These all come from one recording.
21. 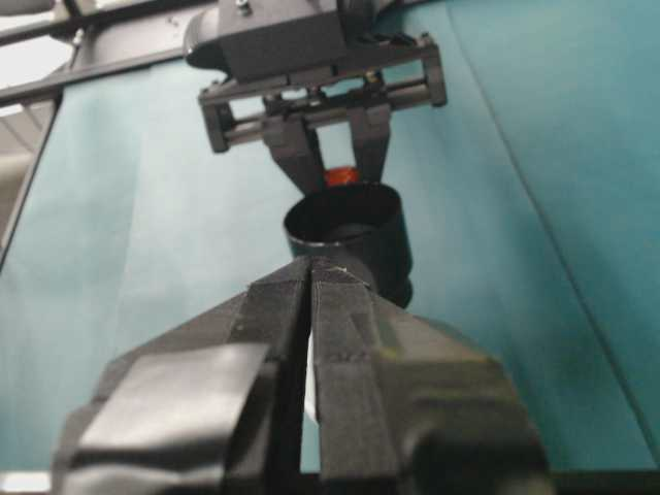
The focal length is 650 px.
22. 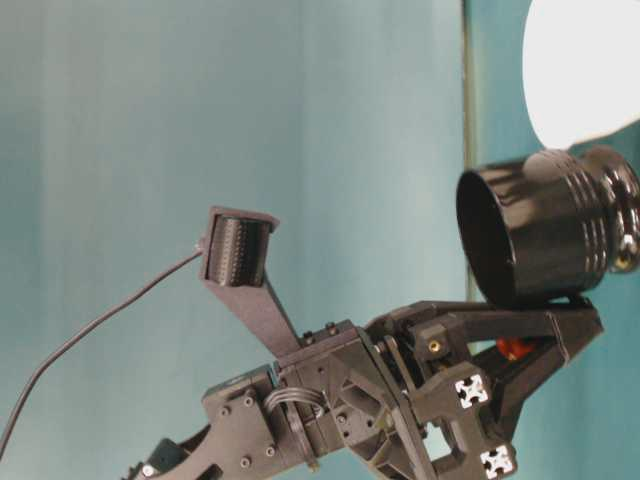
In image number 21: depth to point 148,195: 60.6 cm
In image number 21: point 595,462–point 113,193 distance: 48.5 cm
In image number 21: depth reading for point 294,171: 41.6 cm
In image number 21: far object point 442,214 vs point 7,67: point 7,67
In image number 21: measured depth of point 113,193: 62.0 cm
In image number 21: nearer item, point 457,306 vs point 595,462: point 595,462
